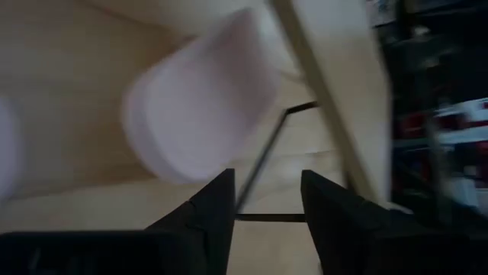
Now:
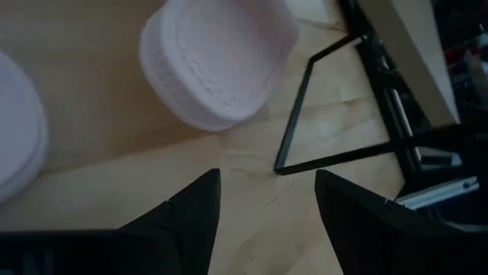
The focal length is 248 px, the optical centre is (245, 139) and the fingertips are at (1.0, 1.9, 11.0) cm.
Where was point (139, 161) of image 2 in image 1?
[102, 191]
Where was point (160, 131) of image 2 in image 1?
[128, 165]
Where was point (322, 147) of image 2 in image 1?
[281, 195]
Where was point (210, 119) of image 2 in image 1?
[173, 175]
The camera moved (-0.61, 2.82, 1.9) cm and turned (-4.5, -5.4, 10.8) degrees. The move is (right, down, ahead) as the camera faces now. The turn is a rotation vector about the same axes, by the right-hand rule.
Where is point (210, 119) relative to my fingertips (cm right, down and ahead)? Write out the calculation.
Match in image 1: (173, 175)
Lens distortion: small
Corrected for the turn = (173, 175) rotated by (4.5, 5.4, -10.8) degrees = (204, 165)
Parallax in y = 165 − 119 = 46 px
Pixels from centre = 165 − 139 = 26 px
Depth = (focal length × move down − pixels from centre × move ahead) ÷ parallax = (248 × 2.82 − 26 × 1.9) ÷ 46 = (699.36 − 49.4) ÷ 46 = 649.96 ÷ 46 = 14.1 cm
Right of the camera = (x − centre x) × depth ÷ focal length = (210 − 245) × 14.1 ÷ 248 = -2.0 cm
Down from the camera = (y − centre y) × depth ÷ focal length = (119 − 139) × 14.1 ÷ 248 = -1.1 cm
Offset = (right, down, depth) − fingertips = (-2.0, -1.1, 14.1) − (1.0, 1.9, 11.0) = (-3.0, -3.0, 3.1) cm
Would the fingertips close on that exact spot? no
